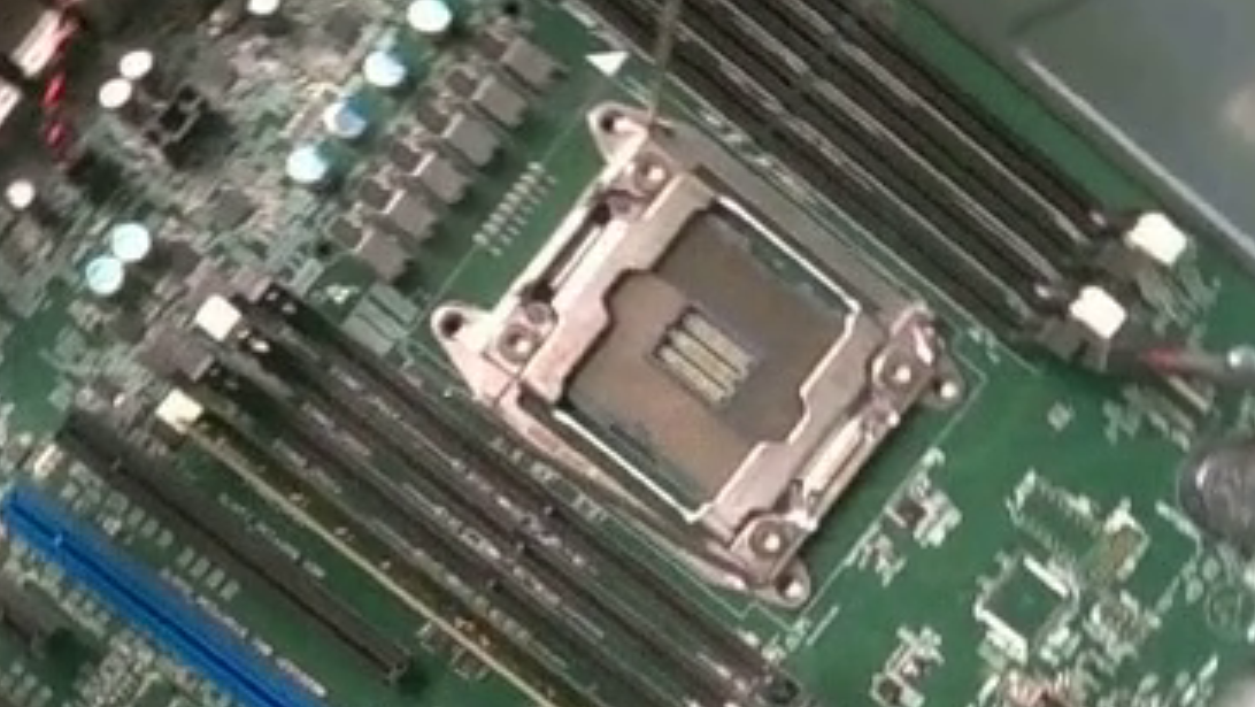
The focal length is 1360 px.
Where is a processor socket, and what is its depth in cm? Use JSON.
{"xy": [691, 346], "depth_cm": 29.8}
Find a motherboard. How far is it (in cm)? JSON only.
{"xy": [515, 336], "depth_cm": 29.5}
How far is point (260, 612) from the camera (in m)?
0.298
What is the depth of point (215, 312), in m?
0.278
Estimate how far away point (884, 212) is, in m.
0.297
